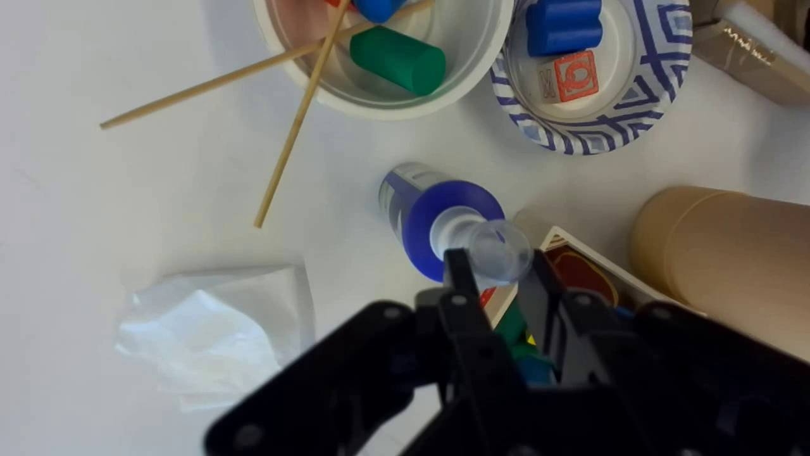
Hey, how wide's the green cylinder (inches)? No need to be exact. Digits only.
1
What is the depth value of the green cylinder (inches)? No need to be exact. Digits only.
11
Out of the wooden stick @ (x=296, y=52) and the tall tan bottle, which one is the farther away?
tall tan bottle
